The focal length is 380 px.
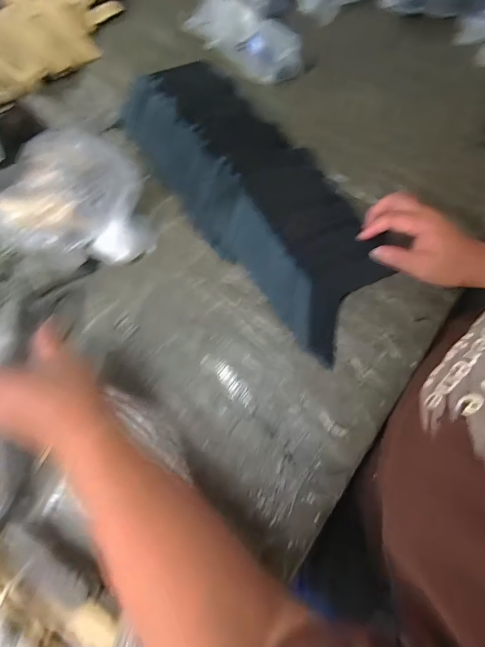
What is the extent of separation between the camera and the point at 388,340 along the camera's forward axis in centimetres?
42.2

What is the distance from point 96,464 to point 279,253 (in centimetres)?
26.8

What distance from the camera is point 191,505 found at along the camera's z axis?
1.144 ft

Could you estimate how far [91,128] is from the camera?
542 mm

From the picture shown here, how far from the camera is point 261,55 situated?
1.607ft

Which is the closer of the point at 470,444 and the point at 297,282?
the point at 470,444

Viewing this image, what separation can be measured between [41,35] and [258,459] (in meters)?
0.686

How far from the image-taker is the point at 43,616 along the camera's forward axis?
387 mm

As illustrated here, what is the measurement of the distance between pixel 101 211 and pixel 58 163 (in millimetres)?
90

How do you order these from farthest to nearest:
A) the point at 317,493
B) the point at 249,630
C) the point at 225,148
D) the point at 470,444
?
the point at 225,148
the point at 317,493
the point at 249,630
the point at 470,444

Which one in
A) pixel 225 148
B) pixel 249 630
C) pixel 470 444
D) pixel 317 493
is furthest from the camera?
pixel 225 148

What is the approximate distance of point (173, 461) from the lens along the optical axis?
0.437 m

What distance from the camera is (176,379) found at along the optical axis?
45.4 cm

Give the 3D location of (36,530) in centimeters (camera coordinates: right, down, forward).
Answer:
(-19.2, 18.4, 42.9)

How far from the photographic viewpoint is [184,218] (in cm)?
46.1

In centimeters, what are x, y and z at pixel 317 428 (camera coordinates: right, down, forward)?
(7.9, 9.9, 42.1)

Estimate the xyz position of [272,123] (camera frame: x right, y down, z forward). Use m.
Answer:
(0.042, -0.274, 0.469)

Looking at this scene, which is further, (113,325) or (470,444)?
(113,325)

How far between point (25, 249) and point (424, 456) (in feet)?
1.494

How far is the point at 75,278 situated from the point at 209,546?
0.326 m

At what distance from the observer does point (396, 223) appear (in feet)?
1.257

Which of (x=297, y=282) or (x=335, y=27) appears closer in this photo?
(x=297, y=282)

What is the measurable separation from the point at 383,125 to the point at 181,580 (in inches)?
20.73
